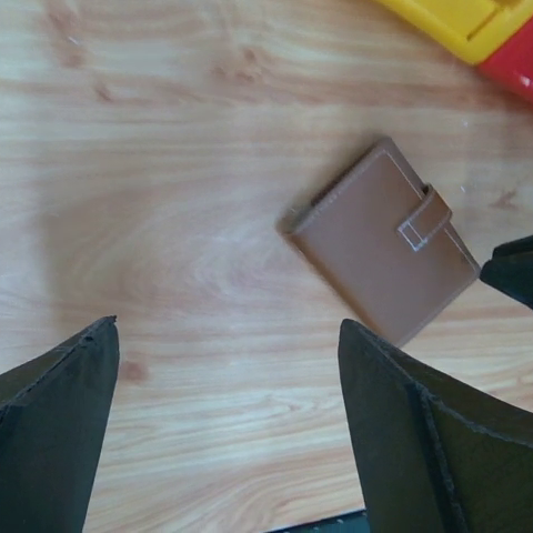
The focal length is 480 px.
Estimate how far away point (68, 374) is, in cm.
10.1
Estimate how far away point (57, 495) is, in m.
0.10
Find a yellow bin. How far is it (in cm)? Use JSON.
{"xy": [470, 24], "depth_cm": 24.4}
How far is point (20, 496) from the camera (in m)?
0.08
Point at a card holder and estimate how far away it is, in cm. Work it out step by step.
Location: (374, 235)
Edge pixels: (336, 291), (441, 197)
Span in pixels = √((441 − 336)² + (291 − 197)²) = 141 px
Physical span ≈ 8.2 cm
Depth = focal length × physical span ÷ span in pixels = 480 × 8.2 ÷ 141 = 27.9 cm
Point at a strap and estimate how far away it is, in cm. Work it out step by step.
Location: (430, 217)
Edge pixels: (403, 236), (442, 198)
Span in pixels = √((442 − 403)² + (236 − 198)²) = 54 px
Physical span ≈ 3.2 cm
Depth = focal length × physical span ÷ span in pixels = 480 × 3.2 ÷ 54 = 28.4 cm
